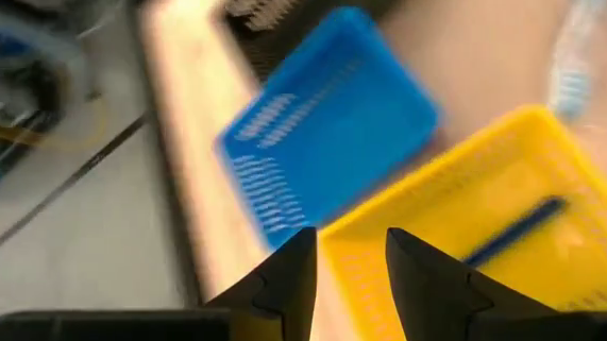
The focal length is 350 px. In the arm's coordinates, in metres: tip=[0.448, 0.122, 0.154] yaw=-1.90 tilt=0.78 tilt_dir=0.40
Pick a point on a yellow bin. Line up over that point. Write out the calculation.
Yellow bin: at (582, 266)
Going straight down, the gripper lands at: (461, 252)
Offset right in the image ≈ 0.066 m
Offset up in the image ≈ -0.009 m
Image right, in the arm's axes = (cos(yaw), sin(yaw)) = (cos(-1.90), sin(-1.90)) = (-0.323, -0.946)
Image up, in the arm's axes = (-sin(yaw), cos(yaw)) = (0.946, -0.323)
Move = offset right * image right + offset up * image up = 0.066 * (-0.323, -0.946) + (-0.009) * (0.946, -0.323) = (-0.030, -0.060) m
New position = tip + move = (0.448, 0.122) + (-0.030, -0.060) = (0.418, 0.062) m
Distance to move = sqrt((-0.030)^2 + (-0.060)^2) = 0.067 m
Lined up before moving (within 0.02 m)? 0.067 >= 0.02, so no
